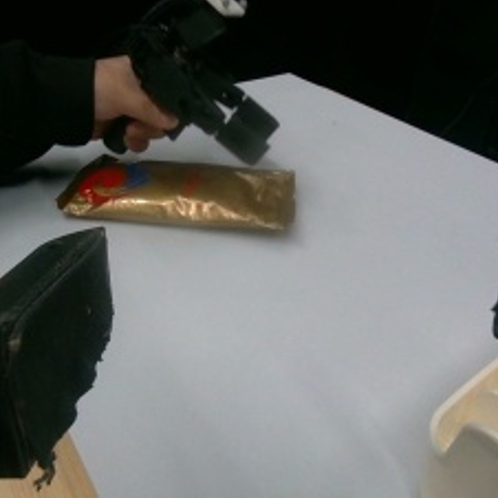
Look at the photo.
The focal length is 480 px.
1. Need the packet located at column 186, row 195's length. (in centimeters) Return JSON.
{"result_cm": 19.7}
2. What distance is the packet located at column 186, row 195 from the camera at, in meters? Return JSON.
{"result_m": 0.398}
